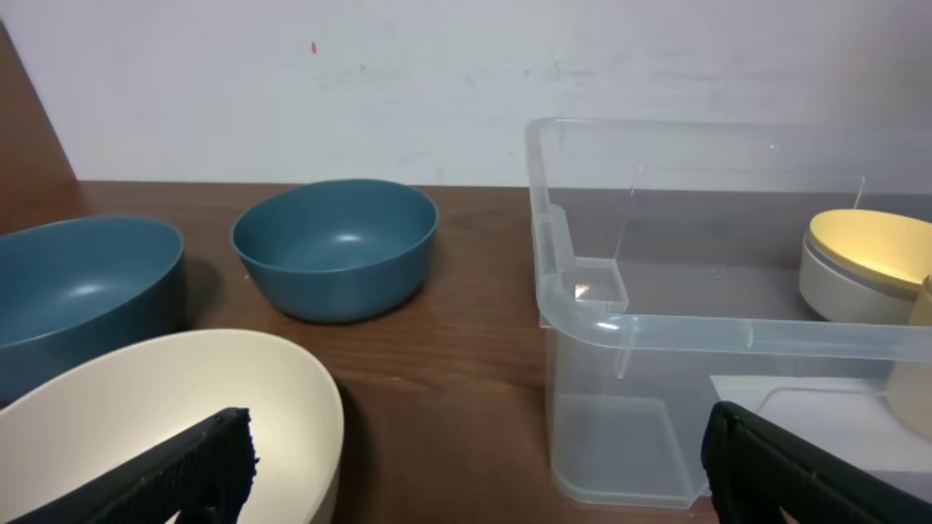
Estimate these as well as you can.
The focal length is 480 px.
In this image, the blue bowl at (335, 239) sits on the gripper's left.
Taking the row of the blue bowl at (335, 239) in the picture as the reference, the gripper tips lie below it.
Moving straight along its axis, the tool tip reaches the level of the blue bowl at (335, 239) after 36.5 cm.
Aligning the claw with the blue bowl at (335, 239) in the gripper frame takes 13.3 cm left and 11.6 cm down.
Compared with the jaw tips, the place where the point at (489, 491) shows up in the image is lower.
